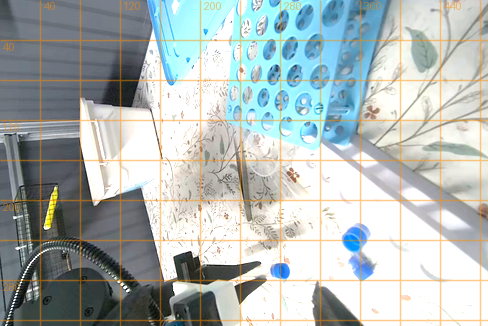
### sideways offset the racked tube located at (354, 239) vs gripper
right: 79 millimeters

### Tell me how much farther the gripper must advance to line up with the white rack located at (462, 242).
39 millimeters

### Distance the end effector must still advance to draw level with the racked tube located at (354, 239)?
44 millimeters

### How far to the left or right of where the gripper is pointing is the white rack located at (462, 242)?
right: 140 millimeters

